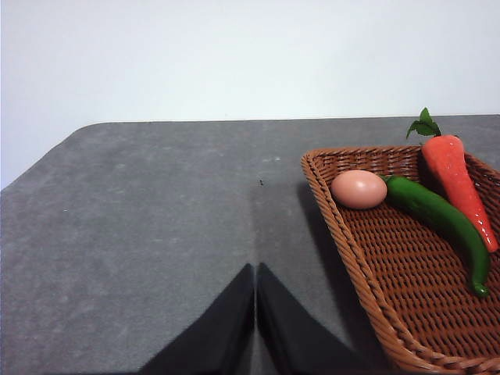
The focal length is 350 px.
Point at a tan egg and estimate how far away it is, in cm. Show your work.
Position in the image: (358, 189)
Endpoints: (358, 169), (358, 208)
Size in pixels = 208 - 169 = 39 px
Actual size ≈ 4.4 cm
Distance from the camera = focal length · actual size / size in pixels = 350 · 4.4 / 39 = 39.5 cm
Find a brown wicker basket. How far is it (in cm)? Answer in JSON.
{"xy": [433, 327], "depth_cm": 26.0}
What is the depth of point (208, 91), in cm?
72.0
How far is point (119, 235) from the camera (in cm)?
38.7
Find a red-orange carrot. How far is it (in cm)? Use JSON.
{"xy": [443, 150], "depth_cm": 38.9}
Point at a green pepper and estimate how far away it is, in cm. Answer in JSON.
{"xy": [407, 194], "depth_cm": 37.9}
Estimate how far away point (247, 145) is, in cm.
62.0
